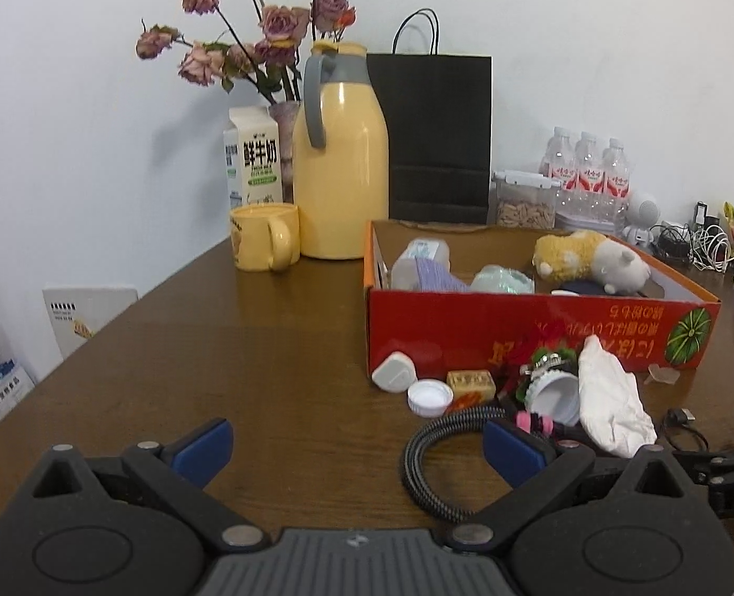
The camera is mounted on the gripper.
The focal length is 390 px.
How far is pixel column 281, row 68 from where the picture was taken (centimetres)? Looks like 56.4 centimetres.
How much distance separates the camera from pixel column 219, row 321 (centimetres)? I'd estimate 37.2 centimetres.
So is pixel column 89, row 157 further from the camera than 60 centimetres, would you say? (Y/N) Y
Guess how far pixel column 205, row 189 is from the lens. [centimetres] Roughly 78.2 centimetres from the viewpoint.
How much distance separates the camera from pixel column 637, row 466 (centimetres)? Its depth is about 7.1 centimetres.
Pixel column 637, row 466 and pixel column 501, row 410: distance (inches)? Looks like 6.1 inches.
